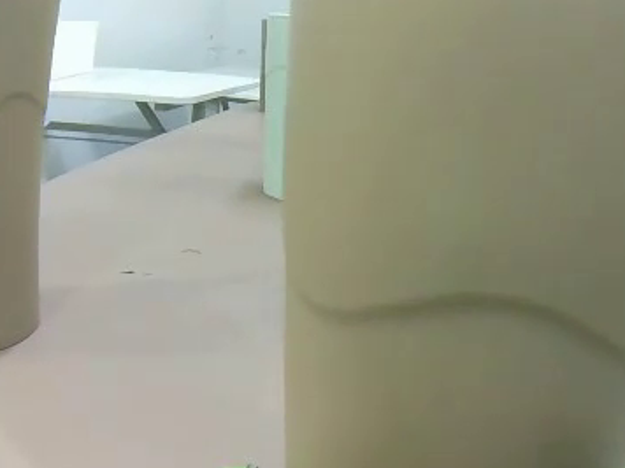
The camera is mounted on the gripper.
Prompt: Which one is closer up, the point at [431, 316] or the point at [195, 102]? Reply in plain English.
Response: From the camera's viewpoint, the closer of the point at [431, 316] and the point at [195, 102] is the point at [431, 316].

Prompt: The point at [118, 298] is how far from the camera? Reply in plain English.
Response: The distance between the lens and the point at [118, 298] is 0.341 meters.

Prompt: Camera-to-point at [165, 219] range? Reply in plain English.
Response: The estimated depth of the point at [165, 219] from the camera is 0.480 meters.

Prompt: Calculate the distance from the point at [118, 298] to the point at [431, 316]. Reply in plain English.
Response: The segment joining the point at [118, 298] and the point at [431, 316] has a length of 0.288 meters.

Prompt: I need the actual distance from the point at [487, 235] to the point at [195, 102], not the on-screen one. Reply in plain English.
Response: Straight-line distance, the point at [487, 235] to the point at [195, 102]: 1.261 meters.

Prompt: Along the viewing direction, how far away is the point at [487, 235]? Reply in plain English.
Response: The distance between the camera and the point at [487, 235] comes out to 0.075 meters.

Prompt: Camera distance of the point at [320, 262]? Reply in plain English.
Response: In camera coordinates, the point at [320, 262] has a depth of 0.092 meters.

